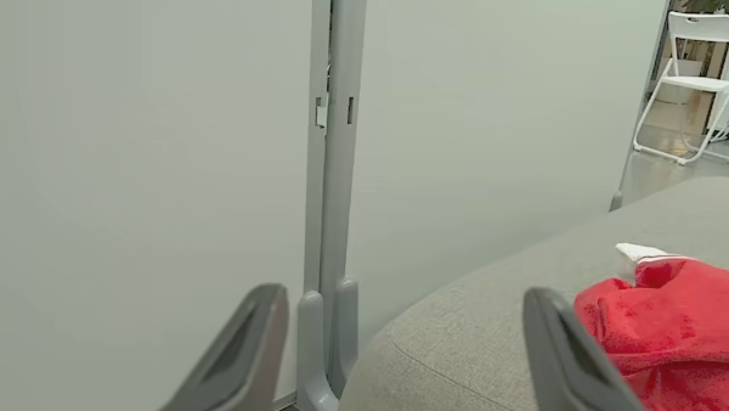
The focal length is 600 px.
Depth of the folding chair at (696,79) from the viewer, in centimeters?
337.9cm.

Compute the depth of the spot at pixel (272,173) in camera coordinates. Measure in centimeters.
71.9cm.

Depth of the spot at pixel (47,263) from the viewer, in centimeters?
55.6cm.

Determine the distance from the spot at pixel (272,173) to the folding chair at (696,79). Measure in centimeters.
339.7cm.

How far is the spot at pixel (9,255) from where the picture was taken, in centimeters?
52.8cm.

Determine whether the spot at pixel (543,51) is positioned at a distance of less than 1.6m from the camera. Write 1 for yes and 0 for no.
1

